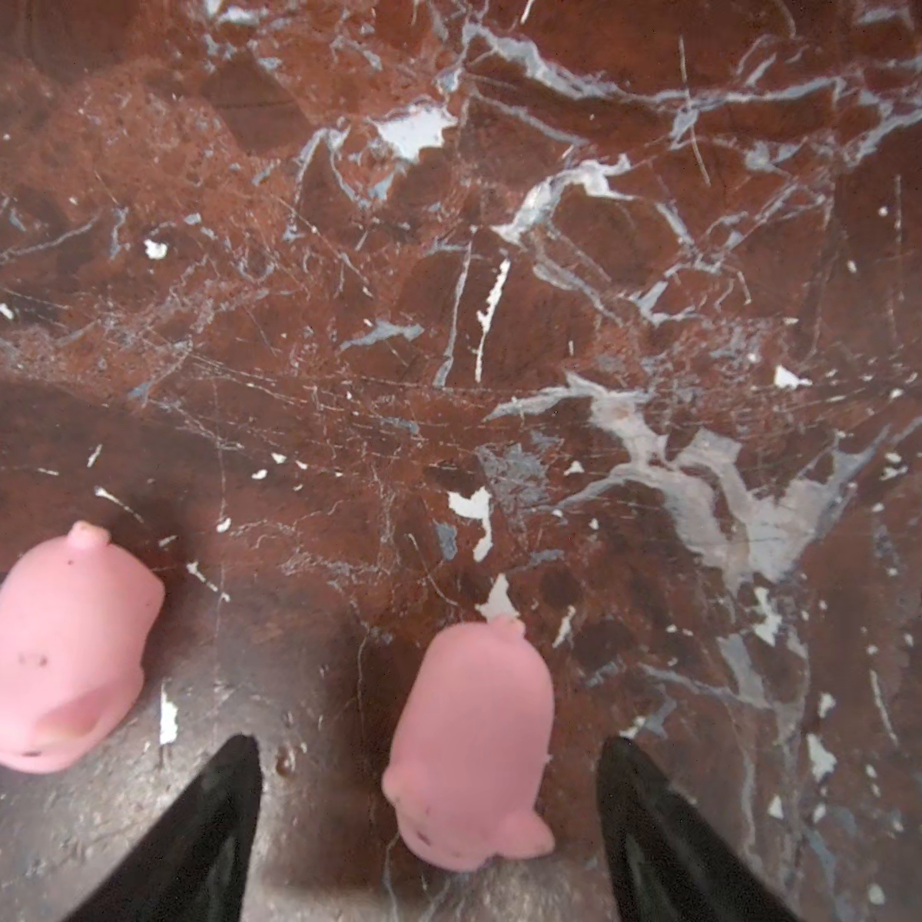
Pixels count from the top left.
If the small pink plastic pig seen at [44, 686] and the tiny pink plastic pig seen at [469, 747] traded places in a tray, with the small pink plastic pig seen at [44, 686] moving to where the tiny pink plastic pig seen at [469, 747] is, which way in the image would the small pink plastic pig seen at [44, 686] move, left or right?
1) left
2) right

2

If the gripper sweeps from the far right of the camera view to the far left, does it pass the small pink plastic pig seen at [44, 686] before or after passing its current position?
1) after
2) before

1

